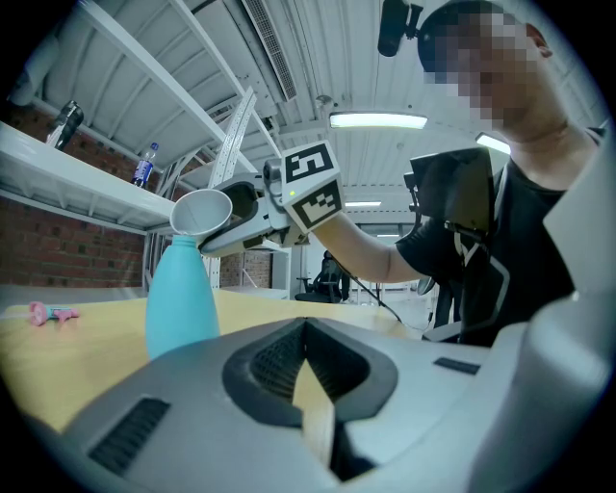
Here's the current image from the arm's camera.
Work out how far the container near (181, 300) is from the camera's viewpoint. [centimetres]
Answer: That's 11.3 cm.
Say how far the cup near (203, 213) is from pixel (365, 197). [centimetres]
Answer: Looks like 429.3 cm.
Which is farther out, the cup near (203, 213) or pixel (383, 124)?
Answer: Probably pixel (383, 124).
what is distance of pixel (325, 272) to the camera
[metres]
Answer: I'd estimate 2.162 m.
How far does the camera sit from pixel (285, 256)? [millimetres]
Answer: Approximately 2367 mm.
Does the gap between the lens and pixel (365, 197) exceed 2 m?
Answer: Yep.
